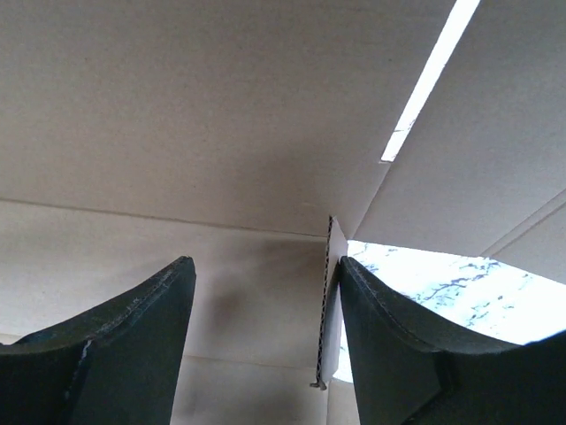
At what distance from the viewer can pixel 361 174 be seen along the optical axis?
0.433 ft

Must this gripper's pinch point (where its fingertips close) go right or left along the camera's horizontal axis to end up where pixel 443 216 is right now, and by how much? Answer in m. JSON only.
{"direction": "right", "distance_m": 0.071}

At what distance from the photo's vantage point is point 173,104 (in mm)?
109

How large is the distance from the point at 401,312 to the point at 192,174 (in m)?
0.087

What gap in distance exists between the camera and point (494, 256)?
186 millimetres

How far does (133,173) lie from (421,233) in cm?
12.2

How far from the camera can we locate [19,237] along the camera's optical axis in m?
0.163

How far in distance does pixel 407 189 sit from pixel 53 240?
0.147 metres

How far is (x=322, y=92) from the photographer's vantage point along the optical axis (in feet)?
0.330

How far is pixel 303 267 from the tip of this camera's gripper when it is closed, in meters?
0.027

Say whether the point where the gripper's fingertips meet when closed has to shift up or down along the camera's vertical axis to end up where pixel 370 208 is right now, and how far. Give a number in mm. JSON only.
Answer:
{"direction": "up", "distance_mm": 22}

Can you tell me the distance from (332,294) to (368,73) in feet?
0.268

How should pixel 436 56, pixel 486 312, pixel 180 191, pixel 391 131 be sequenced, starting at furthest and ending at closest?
pixel 486 312
pixel 180 191
pixel 391 131
pixel 436 56

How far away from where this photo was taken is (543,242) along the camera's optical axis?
16.7cm

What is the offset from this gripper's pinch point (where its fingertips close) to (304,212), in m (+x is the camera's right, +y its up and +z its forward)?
(0.016, 0.020, 0.010)

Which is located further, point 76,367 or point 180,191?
point 180,191

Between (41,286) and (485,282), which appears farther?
(485,282)

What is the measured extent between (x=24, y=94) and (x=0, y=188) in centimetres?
7.0

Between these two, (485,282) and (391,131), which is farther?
(485,282)

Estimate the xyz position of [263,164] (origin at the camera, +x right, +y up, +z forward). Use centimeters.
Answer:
(-0.6, 1.6, 13.1)

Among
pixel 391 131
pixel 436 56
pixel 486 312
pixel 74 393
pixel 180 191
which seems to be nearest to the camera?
pixel 74 393

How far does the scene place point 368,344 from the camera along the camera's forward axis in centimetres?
9.9

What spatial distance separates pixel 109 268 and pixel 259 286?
6.4 centimetres

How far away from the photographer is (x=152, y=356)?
0.099 m

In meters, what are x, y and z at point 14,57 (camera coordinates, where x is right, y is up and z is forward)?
(-0.070, 0.041, 0.100)

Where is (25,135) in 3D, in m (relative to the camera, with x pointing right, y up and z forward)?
(-0.087, 0.026, 0.128)

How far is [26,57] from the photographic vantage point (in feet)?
0.326
